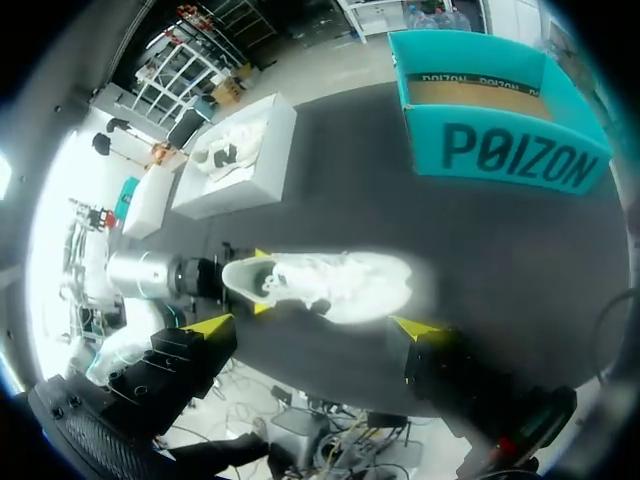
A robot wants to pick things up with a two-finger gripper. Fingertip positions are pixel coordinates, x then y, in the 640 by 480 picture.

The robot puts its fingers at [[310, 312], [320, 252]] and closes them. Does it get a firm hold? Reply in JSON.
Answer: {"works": true}

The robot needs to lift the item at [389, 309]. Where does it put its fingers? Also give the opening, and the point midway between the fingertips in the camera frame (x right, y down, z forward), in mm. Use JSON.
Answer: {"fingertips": [[299, 306], [302, 250]], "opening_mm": 85, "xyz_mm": [-19, 56, 317]}

